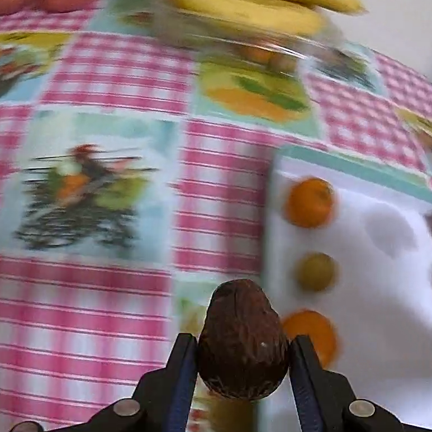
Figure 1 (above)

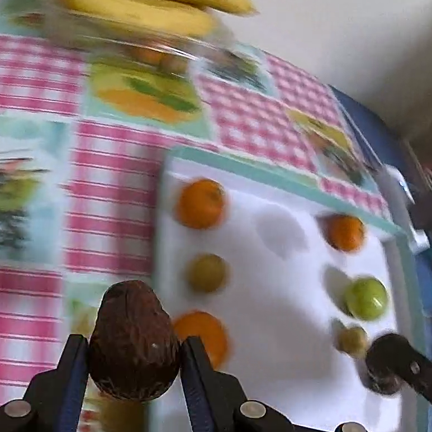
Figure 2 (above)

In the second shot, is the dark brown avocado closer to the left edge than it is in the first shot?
Yes
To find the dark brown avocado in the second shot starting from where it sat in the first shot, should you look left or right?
Left
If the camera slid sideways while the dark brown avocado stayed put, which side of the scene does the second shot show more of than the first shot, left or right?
Right
